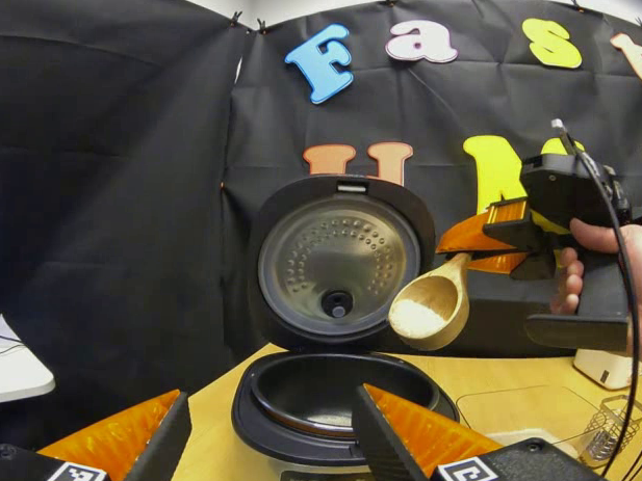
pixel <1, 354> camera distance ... 37.5cm
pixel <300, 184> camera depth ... 34.0cm
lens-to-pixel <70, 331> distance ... 68.3cm
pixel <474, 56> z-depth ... 77.2cm
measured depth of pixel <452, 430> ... 9.7cm
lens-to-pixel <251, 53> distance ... 111.8cm
